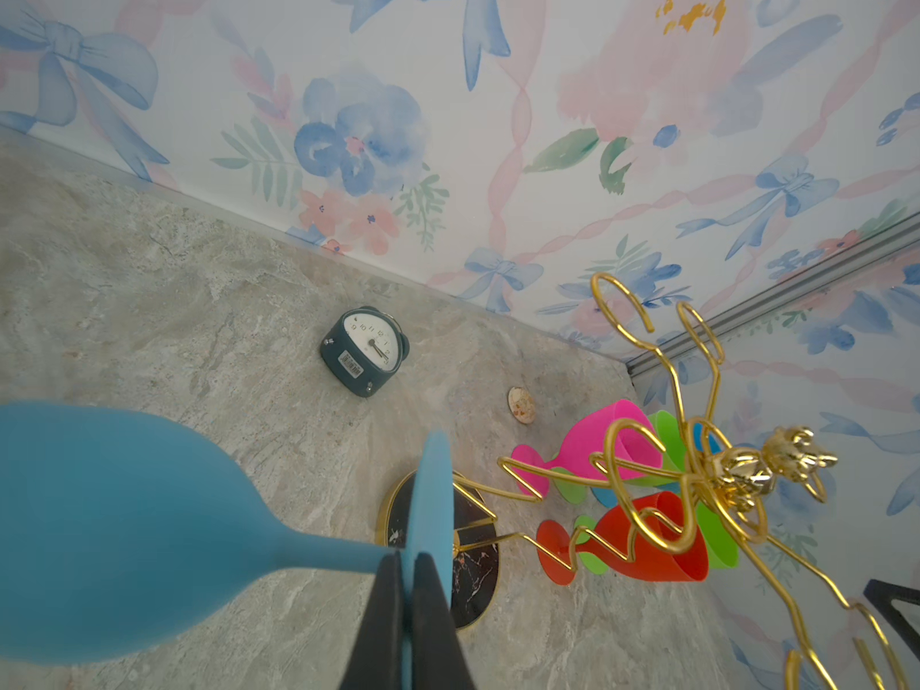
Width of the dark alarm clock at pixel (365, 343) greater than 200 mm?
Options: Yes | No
No
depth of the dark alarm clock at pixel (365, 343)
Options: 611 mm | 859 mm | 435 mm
435 mm
